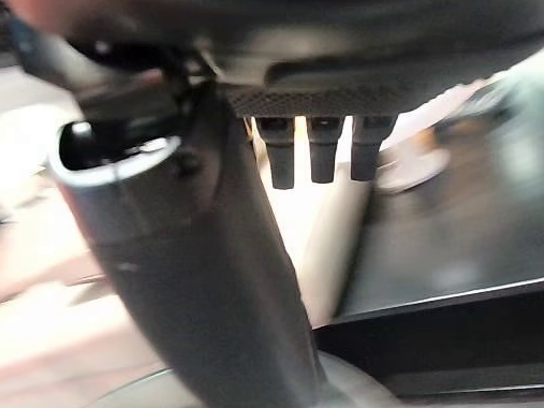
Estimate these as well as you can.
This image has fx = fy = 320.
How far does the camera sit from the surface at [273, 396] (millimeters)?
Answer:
Approx. 85 mm
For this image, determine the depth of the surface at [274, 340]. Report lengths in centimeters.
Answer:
Approx. 7.6 cm
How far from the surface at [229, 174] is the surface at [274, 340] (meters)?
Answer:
Approx. 0.042 m
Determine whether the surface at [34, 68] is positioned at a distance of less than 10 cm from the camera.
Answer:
Yes
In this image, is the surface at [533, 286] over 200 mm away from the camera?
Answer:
Yes
